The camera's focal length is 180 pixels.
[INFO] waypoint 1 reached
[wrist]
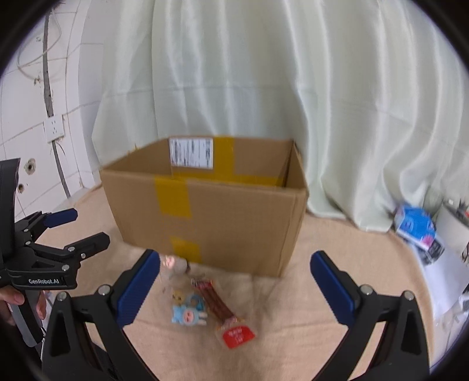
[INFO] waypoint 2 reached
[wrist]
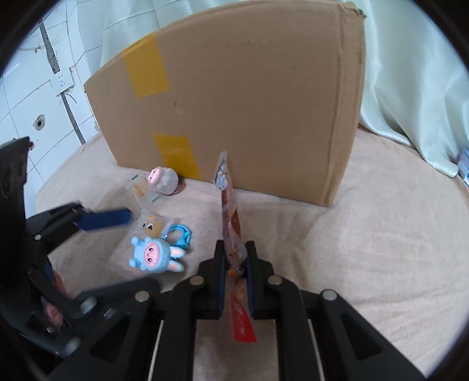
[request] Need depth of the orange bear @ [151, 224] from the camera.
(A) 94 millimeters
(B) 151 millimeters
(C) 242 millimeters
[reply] (B) 151 millimeters
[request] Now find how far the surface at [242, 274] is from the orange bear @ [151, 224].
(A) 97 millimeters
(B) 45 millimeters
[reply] (A) 97 millimeters
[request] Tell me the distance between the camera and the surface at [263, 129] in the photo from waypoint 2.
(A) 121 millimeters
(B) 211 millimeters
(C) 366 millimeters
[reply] (A) 121 millimeters
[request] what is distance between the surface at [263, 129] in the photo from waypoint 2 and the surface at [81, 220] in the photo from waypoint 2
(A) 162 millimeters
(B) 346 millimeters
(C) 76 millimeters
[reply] (A) 162 millimeters
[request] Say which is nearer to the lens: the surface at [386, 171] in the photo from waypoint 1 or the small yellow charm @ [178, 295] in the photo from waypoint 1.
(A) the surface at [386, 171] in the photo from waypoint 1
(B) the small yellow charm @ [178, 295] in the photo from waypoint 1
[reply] (B) the small yellow charm @ [178, 295] in the photo from waypoint 1
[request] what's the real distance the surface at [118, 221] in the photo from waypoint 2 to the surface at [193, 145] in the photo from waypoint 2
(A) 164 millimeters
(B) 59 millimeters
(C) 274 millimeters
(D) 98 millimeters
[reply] (D) 98 millimeters
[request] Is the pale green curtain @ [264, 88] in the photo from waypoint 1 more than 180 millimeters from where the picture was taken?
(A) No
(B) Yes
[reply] (B) Yes
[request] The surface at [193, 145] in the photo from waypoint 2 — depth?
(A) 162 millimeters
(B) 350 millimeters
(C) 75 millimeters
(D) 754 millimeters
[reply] (A) 162 millimeters
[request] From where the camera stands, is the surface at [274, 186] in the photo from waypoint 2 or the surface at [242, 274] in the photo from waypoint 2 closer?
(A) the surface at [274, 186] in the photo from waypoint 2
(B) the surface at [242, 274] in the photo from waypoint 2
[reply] (B) the surface at [242, 274] in the photo from waypoint 2
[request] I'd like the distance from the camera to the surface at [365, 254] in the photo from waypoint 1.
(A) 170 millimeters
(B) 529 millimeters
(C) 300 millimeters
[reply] (C) 300 millimeters
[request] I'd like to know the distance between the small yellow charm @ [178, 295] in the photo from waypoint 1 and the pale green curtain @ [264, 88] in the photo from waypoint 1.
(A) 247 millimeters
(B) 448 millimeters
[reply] (B) 448 millimeters
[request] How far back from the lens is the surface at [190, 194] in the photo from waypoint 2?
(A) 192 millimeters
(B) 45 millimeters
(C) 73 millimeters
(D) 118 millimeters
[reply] (A) 192 millimeters
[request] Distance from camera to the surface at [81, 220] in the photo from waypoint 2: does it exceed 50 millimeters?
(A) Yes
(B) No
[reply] (A) Yes
